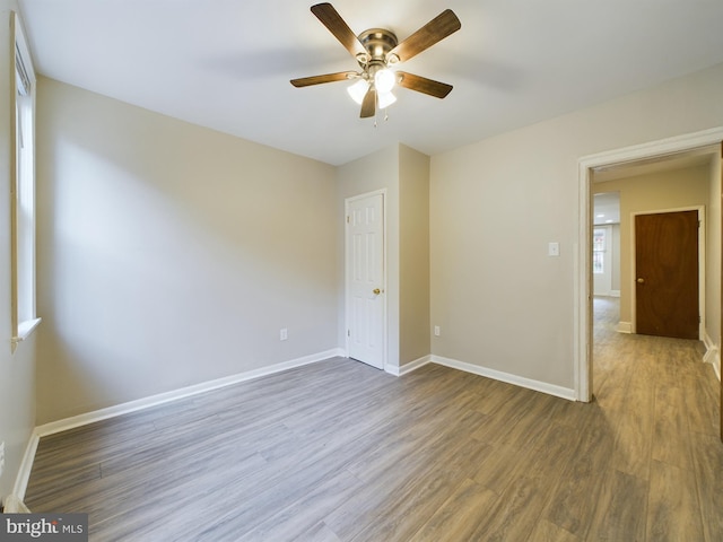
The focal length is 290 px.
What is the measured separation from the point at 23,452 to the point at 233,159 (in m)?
2.66

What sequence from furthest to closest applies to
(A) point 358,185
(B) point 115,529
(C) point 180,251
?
1. (A) point 358,185
2. (C) point 180,251
3. (B) point 115,529

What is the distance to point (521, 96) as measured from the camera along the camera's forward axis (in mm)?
2346

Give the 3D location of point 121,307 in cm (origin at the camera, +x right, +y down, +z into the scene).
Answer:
(-198, 30, 241)

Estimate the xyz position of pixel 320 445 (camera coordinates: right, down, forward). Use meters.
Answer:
(-0.28, 1.20, 2.01)

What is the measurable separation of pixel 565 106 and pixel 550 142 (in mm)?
310

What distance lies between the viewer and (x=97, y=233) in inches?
91.0

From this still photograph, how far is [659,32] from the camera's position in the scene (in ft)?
5.57

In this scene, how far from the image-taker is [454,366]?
3.45 m

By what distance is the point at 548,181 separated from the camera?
2.76 meters

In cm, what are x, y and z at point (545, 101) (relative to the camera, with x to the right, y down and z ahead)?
(152, -141, 242)

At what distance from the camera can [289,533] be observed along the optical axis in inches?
53.4

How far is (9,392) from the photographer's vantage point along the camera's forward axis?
138 centimetres

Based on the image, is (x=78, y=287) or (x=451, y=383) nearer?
(x=78, y=287)

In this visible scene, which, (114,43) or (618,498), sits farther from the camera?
(114,43)

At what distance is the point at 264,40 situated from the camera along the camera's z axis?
1.76 metres

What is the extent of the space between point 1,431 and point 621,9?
3.59 meters

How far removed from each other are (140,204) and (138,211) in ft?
0.21

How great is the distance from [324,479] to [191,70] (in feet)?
9.22

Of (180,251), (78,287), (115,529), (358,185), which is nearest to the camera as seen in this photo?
(115,529)

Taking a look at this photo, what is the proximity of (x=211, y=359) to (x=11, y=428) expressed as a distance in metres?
1.50

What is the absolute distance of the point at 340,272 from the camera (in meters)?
3.95

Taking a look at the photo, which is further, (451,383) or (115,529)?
(451,383)
